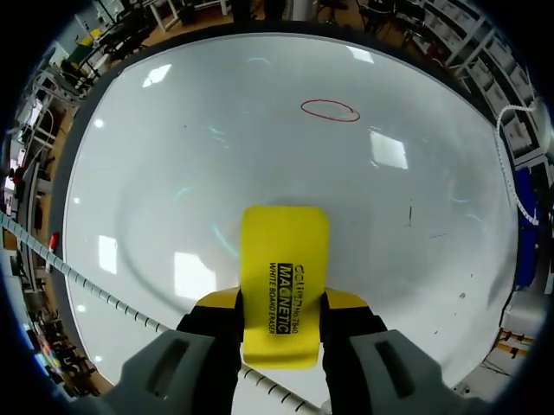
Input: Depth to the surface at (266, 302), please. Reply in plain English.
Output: Approximately 8.6 centimeters.
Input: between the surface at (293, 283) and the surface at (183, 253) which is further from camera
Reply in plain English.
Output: Probably the surface at (183, 253).
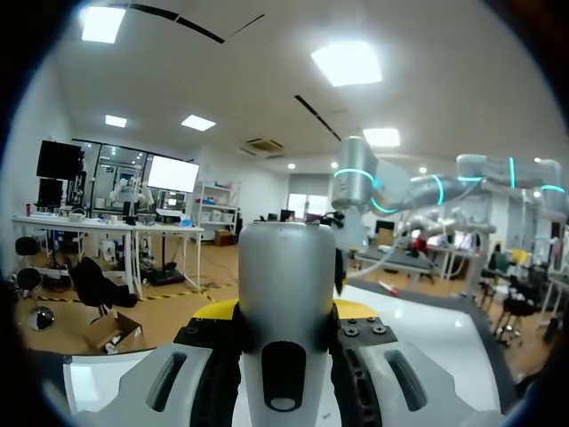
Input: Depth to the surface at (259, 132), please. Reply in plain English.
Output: Approximately 355.8 centimeters.
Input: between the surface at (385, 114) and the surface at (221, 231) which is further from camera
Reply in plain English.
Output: Probably the surface at (221, 231).
